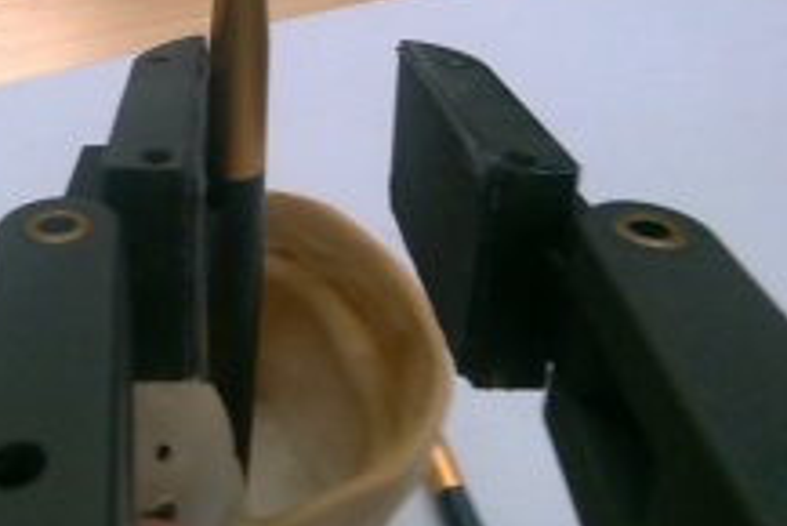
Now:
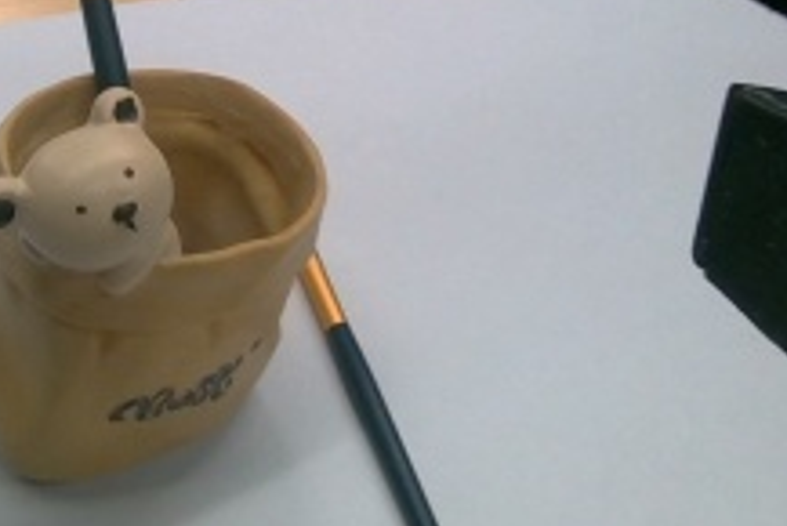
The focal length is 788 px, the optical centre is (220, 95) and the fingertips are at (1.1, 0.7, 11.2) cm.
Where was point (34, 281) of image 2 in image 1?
out of view
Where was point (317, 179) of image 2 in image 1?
[433, 354]
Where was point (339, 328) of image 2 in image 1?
[452, 491]
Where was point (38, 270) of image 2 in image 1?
out of view
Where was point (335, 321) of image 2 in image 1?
[449, 484]
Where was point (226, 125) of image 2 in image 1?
[305, 257]
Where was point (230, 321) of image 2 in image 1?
out of view
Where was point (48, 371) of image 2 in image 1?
out of view
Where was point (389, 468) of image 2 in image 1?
out of view
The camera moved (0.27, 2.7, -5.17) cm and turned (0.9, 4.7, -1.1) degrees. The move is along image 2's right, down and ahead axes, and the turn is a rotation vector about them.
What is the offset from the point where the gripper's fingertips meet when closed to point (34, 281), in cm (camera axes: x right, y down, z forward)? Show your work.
Same point in image 1: out of view, so can't triangulate
Estimated depth ≈ 15.5 cm
Right of the camera = (x - centre x) · depth / focal length = (34 - 220) · 15.5 / 788 = -3.7 cm
Down from the camera = (y - centre y) · depth / focal length = (281 - 95) · 15.5 / 788 = 3.7 cm
Offset = (right, down, depth) - fingertips = (-3.7, 3.7, 15.5) - (1.1, 0.7, 11.2) = (-4.8, 3.0, 4.3) cm
If I closed now, would that point be between the fingertips? no
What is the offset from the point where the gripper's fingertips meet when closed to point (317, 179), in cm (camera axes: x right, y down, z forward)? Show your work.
Same point in image 1: (433, 354)
Lens distortion: small
Without the rotation = (433, 354) rotated by (-0.9, -4.7, 1.1) degrees = (361, 366)
Disparity in y = 366 - 179 = 187 px
Pixels from centre = 366 - 95 = 271 px
Depth = (focal length · move down - pixels from centre · move ahead) / disparity = (788 · 2.7 - 271 · (-5.17)) / 187 = (2127.6 - (-1401.07)) / 187 = 3528.67 / 187 = 18.9 cm
Right of the camera = (x - centre x) · depth / focal length = (317 - 220) · 18.9 / 788 = 2.3 cm
Down from the camera = (y - centre y) · depth / focal length = (179 - 95) · 18.9 / 788 = 2.0 cm
Offset = (right, down, depth) - fingertips = (2.3, 2.0, 18.9) - (1.1, 0.7, 11.2) = (1.2, 1.3, 7.7) cm
If I closed now, would that point be between the fingertips? no
